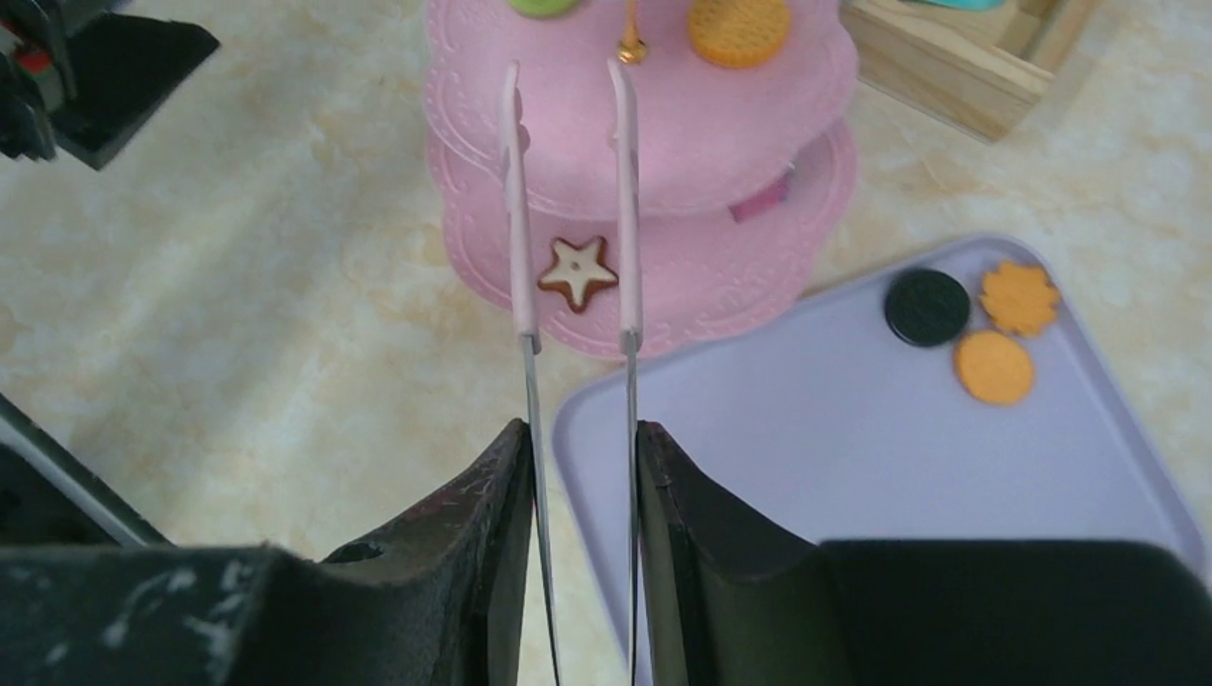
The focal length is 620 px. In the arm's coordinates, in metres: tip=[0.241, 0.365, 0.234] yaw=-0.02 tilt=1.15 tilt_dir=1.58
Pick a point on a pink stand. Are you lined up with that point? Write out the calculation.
Pink stand: pixel (715, 129)
Spot straight below the gripper: (625, 488)
Error right in the picture ≈ 0.047 m
Error up in the picture ≈ 0.152 m
Picture right, in the arm's axes = (cos(yaw), sin(yaw)) = (cos(-0.02), sin(-0.02)) = (1.000, -0.020)
Picture up, in the arm's axes = (-sin(yaw), cos(yaw)) = (0.020, 1.000)
Move = error right × picture right + error up × picture up = 0.047 × (1.000, -0.020) + 0.152 × (0.020, 1.000) = (0.050, 0.151) m
New position = tip + move = (0.241, 0.365) + (0.050, 0.151) = (0.291, 0.516) m
Length of the move = √(0.050² + 0.151²) = 0.159 m
Lined up (within 0.02 m)? 0.159 ≥ 0.02, so no
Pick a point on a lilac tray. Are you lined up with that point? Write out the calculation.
Lilac tray: pixel (801, 429)
Spot straight below the gripper: (625, 488)
Error right in the picture ≈ 0.101 m
Error up in the picture ≈ 0.032 m
Picture right, in the arm's axes = (cos(yaw), sin(yaw)) = (cos(-0.02), sin(-0.02)) = (1.000, -0.020)
Picture up, in the arm's axes = (-sin(yaw), cos(yaw)) = (0.020, 1.000)
Move = error right × picture right + error up × picture up = 0.101 × (1.000, -0.020) + 0.032 × (0.020, 1.000) = (0.102, 0.030) m
New position = tip + move = (0.241, 0.365) + (0.102, 0.030) = (0.343, 0.395) m
Length of the move = √(0.102² + 0.030²) = 0.106 m
Lined up (within 0.02 m)? 0.106 ≥ 0.02, so no
